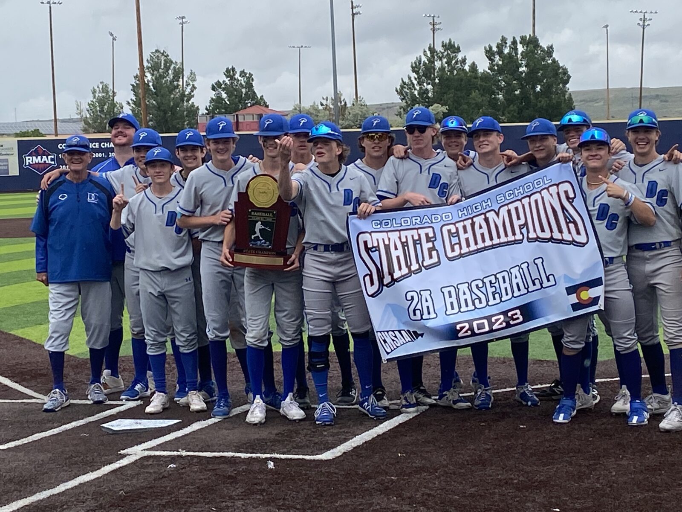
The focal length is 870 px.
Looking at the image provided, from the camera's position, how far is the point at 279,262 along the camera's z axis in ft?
19.4

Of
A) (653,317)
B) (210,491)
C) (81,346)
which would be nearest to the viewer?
(210,491)

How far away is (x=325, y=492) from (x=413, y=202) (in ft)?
7.60

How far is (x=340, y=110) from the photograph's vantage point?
173 feet

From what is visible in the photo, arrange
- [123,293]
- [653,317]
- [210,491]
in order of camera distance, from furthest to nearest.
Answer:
[123,293] → [653,317] → [210,491]

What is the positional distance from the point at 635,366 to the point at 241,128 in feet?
167

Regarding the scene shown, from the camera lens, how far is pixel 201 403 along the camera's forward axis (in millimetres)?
6352

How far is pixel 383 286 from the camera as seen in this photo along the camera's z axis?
5.93 m

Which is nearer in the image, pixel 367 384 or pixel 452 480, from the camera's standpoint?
pixel 452 480

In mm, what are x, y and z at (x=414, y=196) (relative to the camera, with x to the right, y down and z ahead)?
(506, -412, 5996)

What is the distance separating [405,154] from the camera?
20.1ft

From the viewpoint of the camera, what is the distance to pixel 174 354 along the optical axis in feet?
22.9

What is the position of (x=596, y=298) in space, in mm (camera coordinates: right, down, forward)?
(1630, 273, 5559)

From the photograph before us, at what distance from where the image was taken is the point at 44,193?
22.3ft

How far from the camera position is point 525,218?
5.85 metres

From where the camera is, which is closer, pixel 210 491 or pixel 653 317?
pixel 210 491

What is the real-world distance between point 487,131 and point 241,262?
6.44 ft

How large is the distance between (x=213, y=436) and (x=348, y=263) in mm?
1462

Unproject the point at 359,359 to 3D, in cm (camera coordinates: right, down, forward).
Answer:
(13, 72, 604)

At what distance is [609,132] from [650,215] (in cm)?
2765

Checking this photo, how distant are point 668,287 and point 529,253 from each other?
2.95 ft

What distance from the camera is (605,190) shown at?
5.49 metres

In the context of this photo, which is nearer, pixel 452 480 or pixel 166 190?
pixel 452 480
